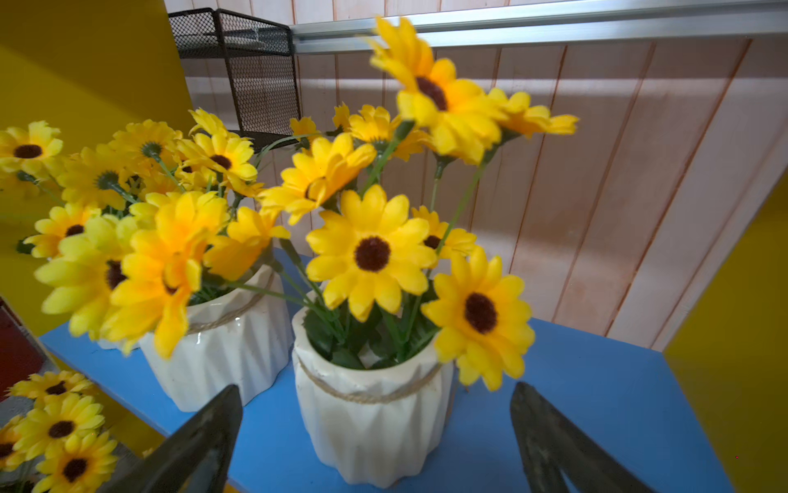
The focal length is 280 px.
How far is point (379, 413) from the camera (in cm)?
12.4
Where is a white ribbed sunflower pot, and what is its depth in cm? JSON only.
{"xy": [239, 353], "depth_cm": 17.4}
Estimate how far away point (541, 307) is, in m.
0.414
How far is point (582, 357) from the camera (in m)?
0.221
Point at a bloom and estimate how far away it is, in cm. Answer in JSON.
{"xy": [370, 261], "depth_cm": 8.8}
